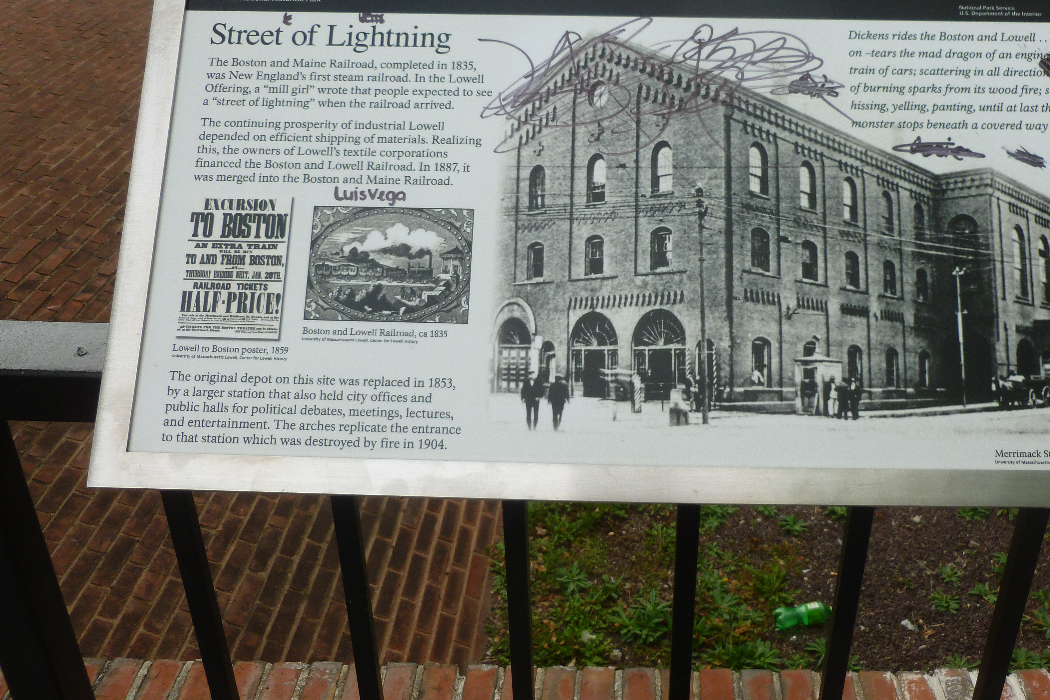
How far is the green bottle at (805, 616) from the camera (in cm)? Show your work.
Edges: (774, 620), (830, 610)
Real span ≈ 20.0 cm
Span in the image = √((830 − 774)² + (620 − 610)²) = 57 px
Focal length ≈ 1010 px
Distance from the camera = focal length × real span / span in the image = 1010 × 20.0 / 57 = 354.4 cm
